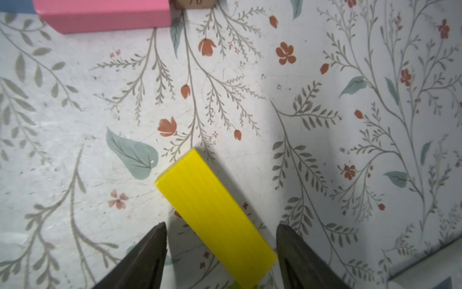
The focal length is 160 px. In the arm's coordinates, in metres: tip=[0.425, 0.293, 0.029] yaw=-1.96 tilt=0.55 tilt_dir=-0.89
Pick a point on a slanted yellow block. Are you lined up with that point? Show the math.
Slanted yellow block: pixel (214, 215)
Spot straight below the gripper: (223, 231)
Gap right in the image: about -0.005 m
Gap up in the image: about 0.010 m
Image right, in the arm's axes = (cos(yaw), sin(yaw)) = (cos(-1.96), sin(-1.96)) = (-0.379, -0.925)
Image up, in the arm's axes = (-sin(yaw), cos(yaw)) = (0.925, -0.379)
Move = gap right * image right + gap up * image up = -0.005 * (-0.379, -0.925) + 0.010 * (0.925, -0.379) = (0.011, 0.001) m
Goal = tip + move = (0.425, 0.293) + (0.011, 0.001) = (0.436, 0.294) m
Distance to move = sqrt(0.011^2 + 0.001^2) = 0.011 m
Lined up (within 0.02 m)? 0.011 < 0.02, so yes
